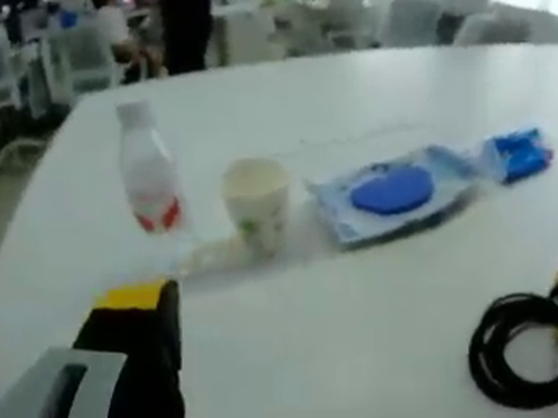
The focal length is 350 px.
Prompt: Find the distance between the small blue packet at pixel (x=518, y=155) and the camera. No need to be exact. Answer in a sentence.
Response: From the viewpoint of this photo, the small blue packet at pixel (x=518, y=155) is 420 millimetres away.

Prompt: What's the depth to the paper cup at pixel (x=257, y=202)? No need to be exact. Answer in a sentence.
Response: From the look of it, the paper cup at pixel (x=257, y=202) is 306 millimetres from the camera.

Prompt: Distance, the paper cup at pixel (x=257, y=202) to the small blue packet at pixel (x=518, y=155)? No need to be exact. Answer in a sentence.
Response: The 3D distance between the paper cup at pixel (x=257, y=202) and the small blue packet at pixel (x=518, y=155) comes to 392 millimetres.

Prompt: From the camera, how far is the red label at pixel (x=170, y=213)? No need to be exact. Answer in a sentence.
Response: Measured from the camera, the red label at pixel (x=170, y=213) is 294 millimetres away.

Prompt: How much distance separates the camera from the point at (x=293, y=205)? No need to be exact. Answer in a sentence.
Response: The image puts the point at (x=293, y=205) at a depth of 419 millimetres.

Prompt: Camera-to-round white table at pixel (x=332, y=407) range? No need to be exact. Answer in a sentence.
Response: The depth of the round white table at pixel (x=332, y=407) is 220 millimetres.

